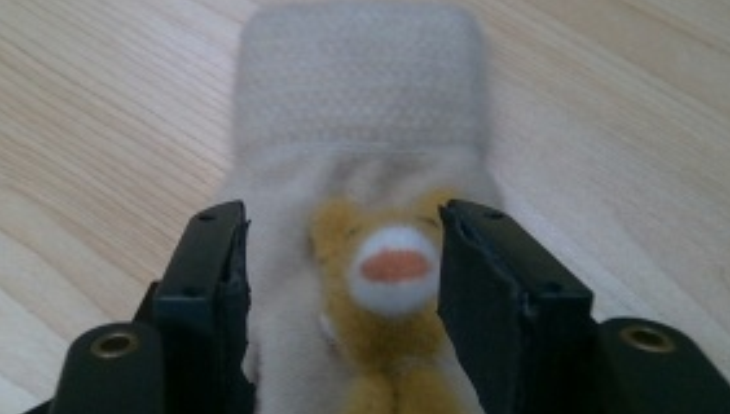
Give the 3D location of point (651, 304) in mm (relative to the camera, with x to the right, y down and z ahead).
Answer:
(78, 27, 165)

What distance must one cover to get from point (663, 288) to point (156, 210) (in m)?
0.15

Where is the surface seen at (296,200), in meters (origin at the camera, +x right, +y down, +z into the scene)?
(-0.018, -0.002, 0.148)

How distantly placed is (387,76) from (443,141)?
0.080 feet

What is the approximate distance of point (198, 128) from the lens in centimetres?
17.4

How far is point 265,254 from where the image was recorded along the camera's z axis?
144mm

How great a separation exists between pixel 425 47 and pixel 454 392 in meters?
0.10

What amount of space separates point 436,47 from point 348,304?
8.0 centimetres

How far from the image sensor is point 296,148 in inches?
6.04

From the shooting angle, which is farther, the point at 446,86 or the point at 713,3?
the point at 713,3

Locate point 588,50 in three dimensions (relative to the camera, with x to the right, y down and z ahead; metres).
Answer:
(0.070, -0.050, 0.188)

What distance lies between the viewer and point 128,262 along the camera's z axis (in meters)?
0.16

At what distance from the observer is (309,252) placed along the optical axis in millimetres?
145

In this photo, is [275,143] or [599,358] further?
[275,143]

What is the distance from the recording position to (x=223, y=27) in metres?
0.18

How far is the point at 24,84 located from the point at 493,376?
0.569ft

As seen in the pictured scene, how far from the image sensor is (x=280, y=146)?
15.4cm

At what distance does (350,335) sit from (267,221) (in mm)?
37

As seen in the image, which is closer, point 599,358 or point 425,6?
point 599,358

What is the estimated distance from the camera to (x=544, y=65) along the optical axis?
18.5 centimetres

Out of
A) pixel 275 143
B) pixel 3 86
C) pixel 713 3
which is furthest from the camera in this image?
pixel 713 3

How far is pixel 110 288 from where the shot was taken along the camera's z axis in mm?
157

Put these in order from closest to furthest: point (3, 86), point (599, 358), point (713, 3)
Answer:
point (599, 358) < point (3, 86) < point (713, 3)
